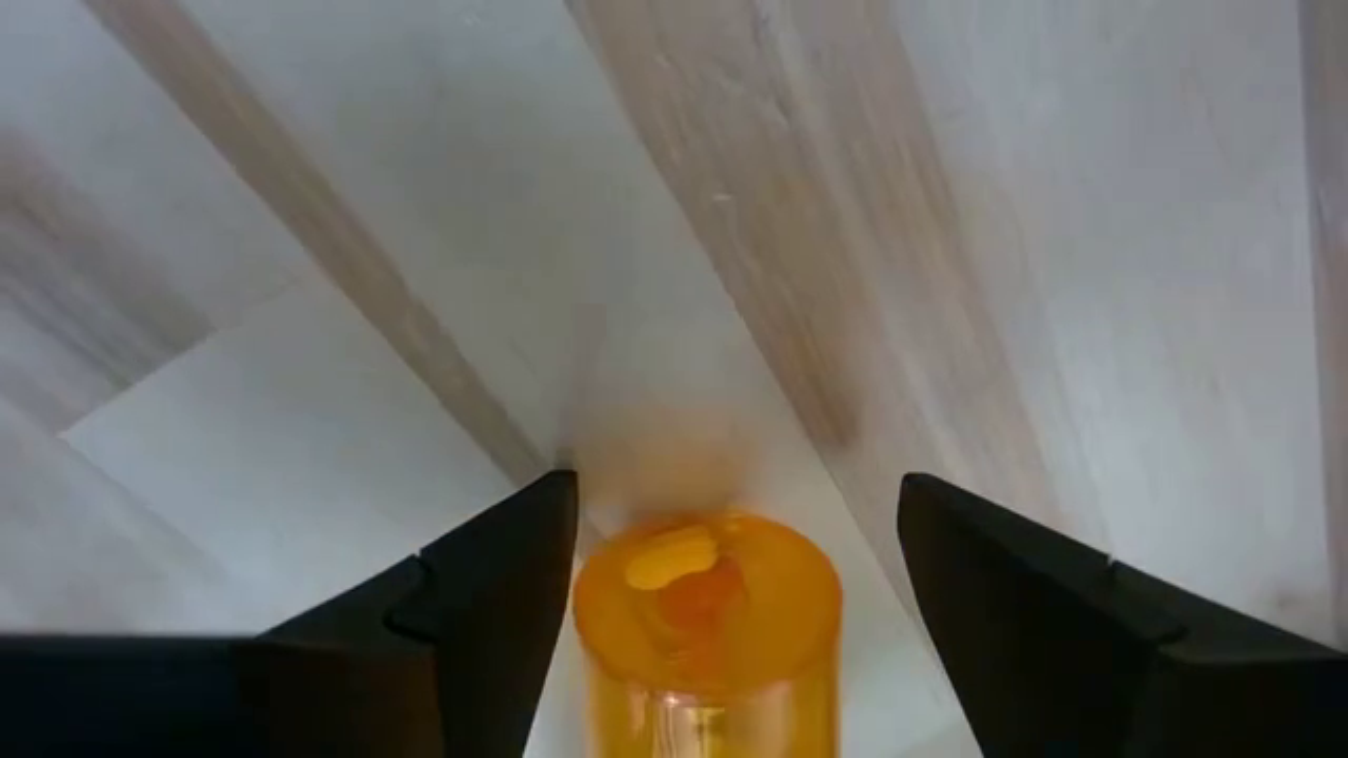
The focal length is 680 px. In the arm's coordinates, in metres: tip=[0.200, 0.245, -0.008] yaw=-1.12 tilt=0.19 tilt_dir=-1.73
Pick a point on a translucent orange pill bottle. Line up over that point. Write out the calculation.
Translucent orange pill bottle: at (706, 601)
Spot straight below the gripper: (738, 497)
Gap right in the image ≈ -0.008 m
Gap up in the image ≈ -0.005 m
Image right, in the arm's axes = (cos(yaw), sin(yaw)) = (cos(-1.12), sin(-1.12)) = (0.436, -0.900)
Image up, in the arm's axes = (-sin(yaw), cos(yaw)) = (0.900, 0.436)
Move = gap right · image right + gap up · image up = -0.008 · (0.436, -0.900) + (-0.005) · (0.900, 0.436) = (-0.008, 0.005) m
New position = tip + move = (0.200, 0.245) + (-0.008, 0.005) = (0.192, 0.250) m
Length of the move = √((-0.008)² + 0.005²) = 0.009 m
Lined up to begin with (within 0.02 m)? 0.009 < 0.02, so yes
